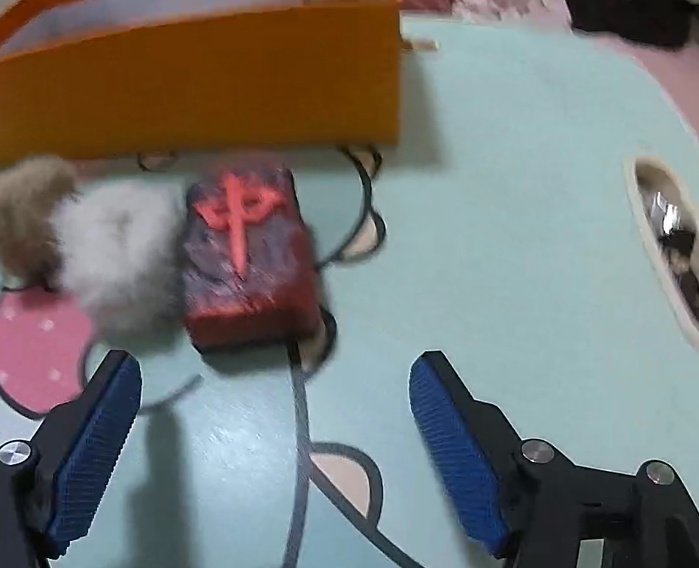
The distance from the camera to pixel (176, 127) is 7.0 inches.
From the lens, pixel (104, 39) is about 5.5 inches away.
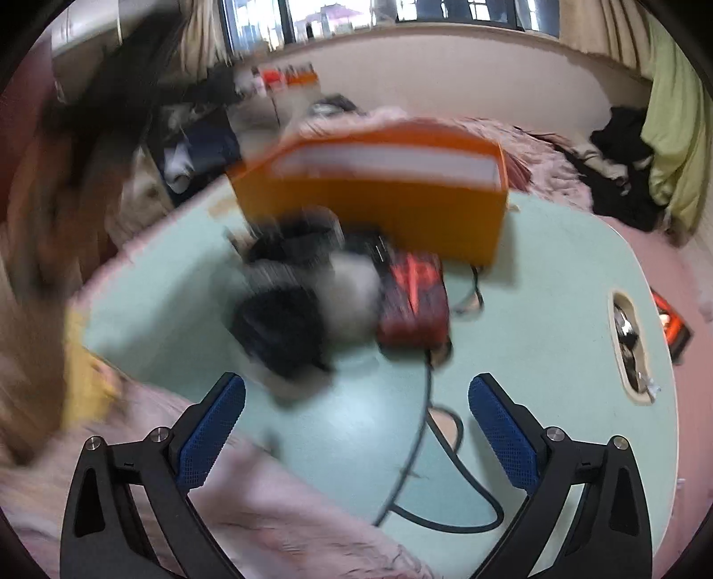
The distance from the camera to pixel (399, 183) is 6.7 inches.
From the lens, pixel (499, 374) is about 5.2 inches away.
